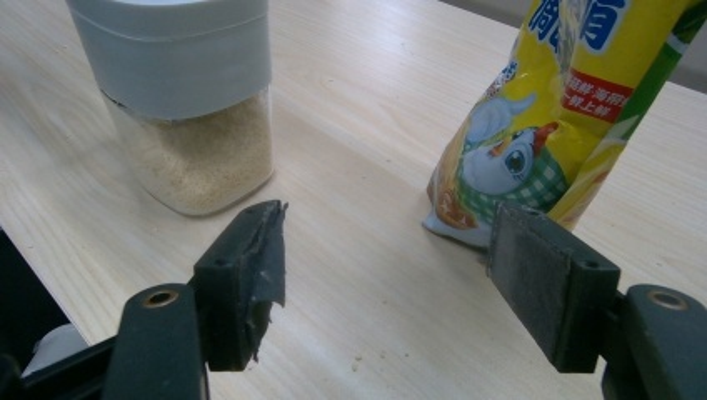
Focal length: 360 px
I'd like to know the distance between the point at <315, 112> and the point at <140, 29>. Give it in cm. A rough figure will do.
My estimate is 17 centimeters.
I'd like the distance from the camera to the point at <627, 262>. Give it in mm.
Depth: 222 millimeters.
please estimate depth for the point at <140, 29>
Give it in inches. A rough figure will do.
5 inches or so.
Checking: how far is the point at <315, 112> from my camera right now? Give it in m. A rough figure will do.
Its depth is about 0.30 meters.
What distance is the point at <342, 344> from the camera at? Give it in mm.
Roughly 164 millimeters.
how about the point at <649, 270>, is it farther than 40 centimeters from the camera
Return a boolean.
false
